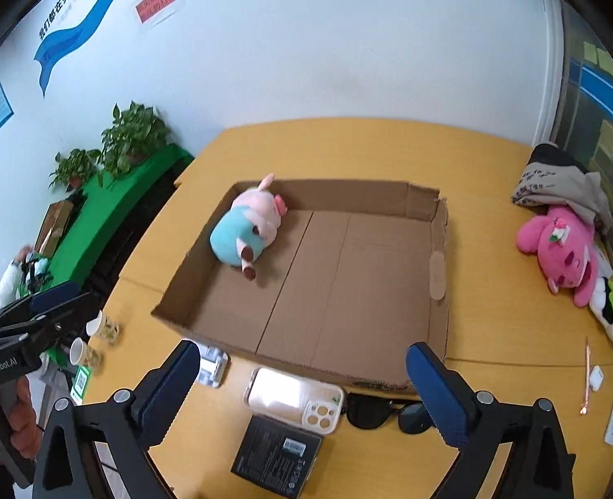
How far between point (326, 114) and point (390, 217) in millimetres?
480

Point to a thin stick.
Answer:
(587, 374)

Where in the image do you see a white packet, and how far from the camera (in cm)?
(212, 366), 35.6 cm

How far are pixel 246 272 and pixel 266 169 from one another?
1.200ft

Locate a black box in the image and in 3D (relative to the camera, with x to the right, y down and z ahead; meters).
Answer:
[278, 456], at (-0.036, 0.262, 0.239)

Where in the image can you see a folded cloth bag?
(556,182)

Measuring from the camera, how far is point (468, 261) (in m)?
0.387

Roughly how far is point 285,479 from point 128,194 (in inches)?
46.86

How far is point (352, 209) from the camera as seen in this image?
0.498m

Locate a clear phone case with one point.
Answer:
(294, 403)

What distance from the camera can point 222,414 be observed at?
0.312 m

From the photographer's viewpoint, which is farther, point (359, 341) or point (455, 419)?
point (359, 341)

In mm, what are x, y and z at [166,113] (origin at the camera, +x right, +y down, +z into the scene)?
(-624, -627, 879)

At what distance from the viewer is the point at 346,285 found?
404 mm

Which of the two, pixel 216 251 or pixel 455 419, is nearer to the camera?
pixel 455 419

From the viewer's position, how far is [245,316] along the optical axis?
408mm

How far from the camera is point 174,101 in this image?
81.6 centimetres

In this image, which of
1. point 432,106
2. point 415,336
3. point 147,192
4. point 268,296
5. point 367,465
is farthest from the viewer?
point 147,192

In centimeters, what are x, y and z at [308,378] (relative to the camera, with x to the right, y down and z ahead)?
(0.3, 18.4, 32.6)

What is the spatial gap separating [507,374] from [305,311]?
351 mm

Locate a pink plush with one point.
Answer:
(562, 249)

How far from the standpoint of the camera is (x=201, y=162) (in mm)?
842

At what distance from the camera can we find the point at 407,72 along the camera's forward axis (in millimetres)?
522
